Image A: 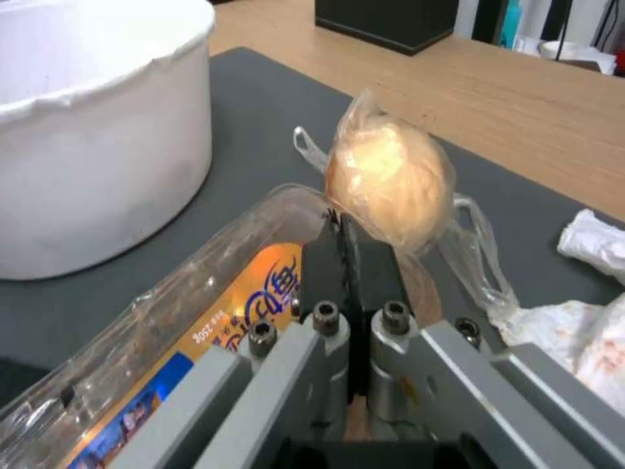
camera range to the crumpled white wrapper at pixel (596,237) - 187 mm.
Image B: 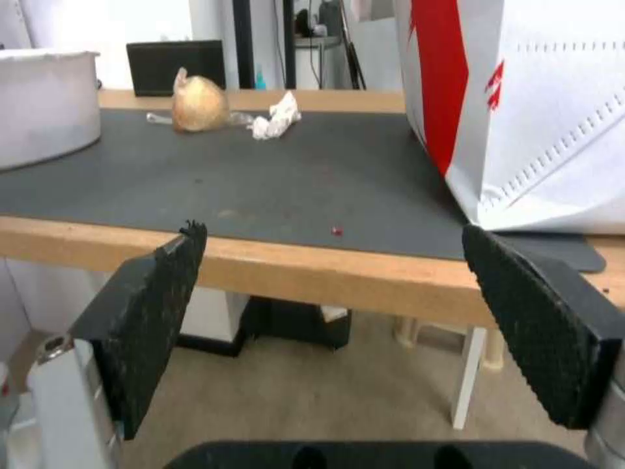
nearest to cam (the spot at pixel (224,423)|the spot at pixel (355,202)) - The spot at pixel (355,202).
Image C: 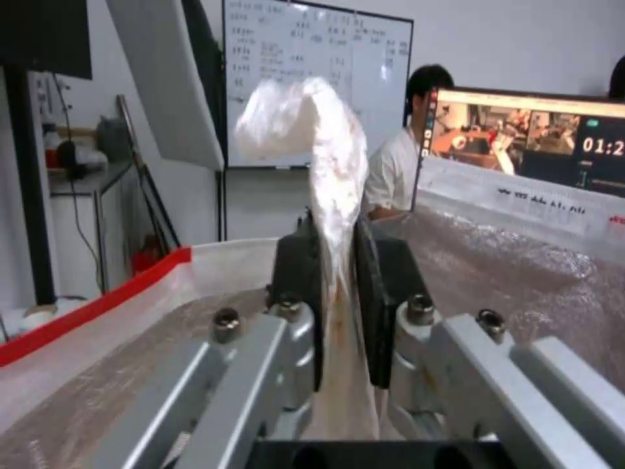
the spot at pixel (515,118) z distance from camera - 1041 mm.
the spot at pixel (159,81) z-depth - 1413 mm.
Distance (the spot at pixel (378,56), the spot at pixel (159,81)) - 1888 mm.
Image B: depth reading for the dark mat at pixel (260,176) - 347 mm.
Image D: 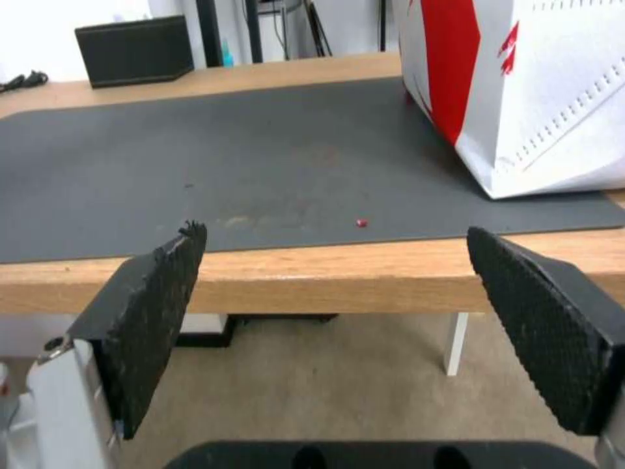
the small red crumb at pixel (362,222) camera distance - 242 mm.
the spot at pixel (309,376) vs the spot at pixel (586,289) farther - The spot at pixel (309,376).
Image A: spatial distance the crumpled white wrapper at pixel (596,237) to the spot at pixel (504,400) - 184 mm.
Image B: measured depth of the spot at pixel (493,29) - 201 mm.
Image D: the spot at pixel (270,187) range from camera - 295 mm.
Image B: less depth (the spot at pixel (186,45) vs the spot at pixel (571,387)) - The spot at pixel (571,387).
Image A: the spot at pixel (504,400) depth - 61 mm.
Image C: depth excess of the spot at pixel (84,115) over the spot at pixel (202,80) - 859 mm.
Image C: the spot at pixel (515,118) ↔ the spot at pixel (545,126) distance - 84 mm.
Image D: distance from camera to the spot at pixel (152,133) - 439 mm.
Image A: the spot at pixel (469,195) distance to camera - 244 mm.
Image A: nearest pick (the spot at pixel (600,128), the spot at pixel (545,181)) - The spot at pixel (545,181).
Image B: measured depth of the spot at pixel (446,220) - 262 mm.
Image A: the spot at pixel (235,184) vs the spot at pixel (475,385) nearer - The spot at pixel (475,385).
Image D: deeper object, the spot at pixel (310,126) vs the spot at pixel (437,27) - The spot at pixel (310,126).
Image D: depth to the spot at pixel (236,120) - 446 mm.
